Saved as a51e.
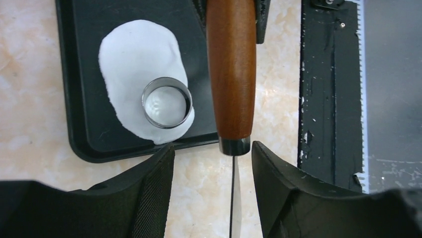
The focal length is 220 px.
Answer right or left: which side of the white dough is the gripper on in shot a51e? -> Right
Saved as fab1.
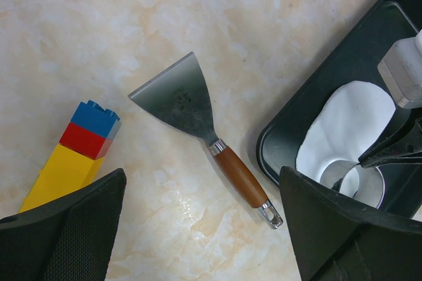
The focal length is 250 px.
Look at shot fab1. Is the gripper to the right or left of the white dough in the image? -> Left
